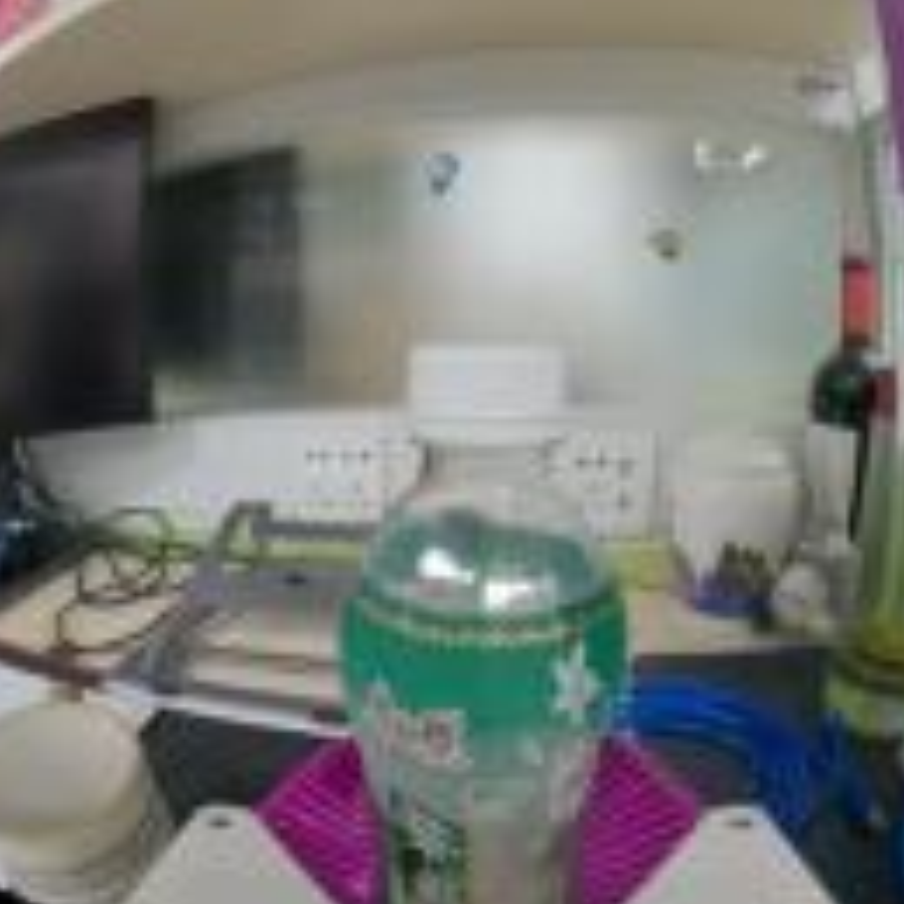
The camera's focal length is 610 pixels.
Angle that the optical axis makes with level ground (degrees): 12°
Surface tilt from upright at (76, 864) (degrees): 1°
